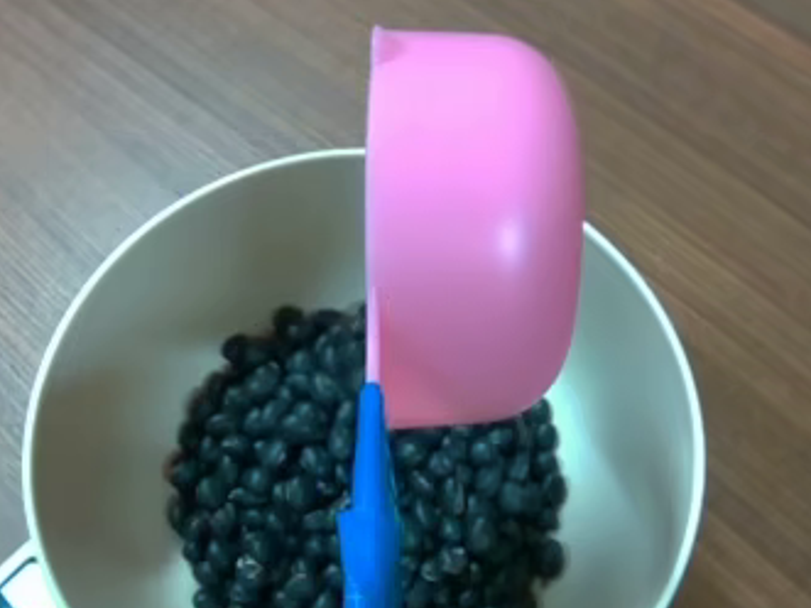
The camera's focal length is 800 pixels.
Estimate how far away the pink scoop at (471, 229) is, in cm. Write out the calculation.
Actual span ≈ 3.3 cm
Endpoints: (368, 229), (579, 229)
Span in pixels = 579 - 368 = 211 px
Depth = focal length × actual span / span in pixels = 800 × 3.3 / 211 = 12.5 cm
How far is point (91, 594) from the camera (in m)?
0.19
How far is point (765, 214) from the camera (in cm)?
34.7
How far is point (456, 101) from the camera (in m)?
0.12
